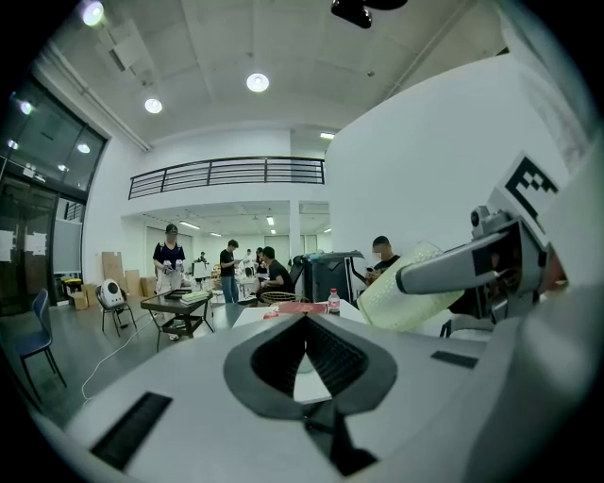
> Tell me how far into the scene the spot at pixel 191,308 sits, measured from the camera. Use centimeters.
Approx. 105 centimetres.
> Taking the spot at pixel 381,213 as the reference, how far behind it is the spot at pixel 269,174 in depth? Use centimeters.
Approx. 173 centimetres.
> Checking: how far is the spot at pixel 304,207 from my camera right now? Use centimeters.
Approx. 398 centimetres.
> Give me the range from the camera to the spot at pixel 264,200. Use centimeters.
Approx. 320 centimetres.
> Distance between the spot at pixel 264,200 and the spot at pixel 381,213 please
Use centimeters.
Approx. 250 centimetres.
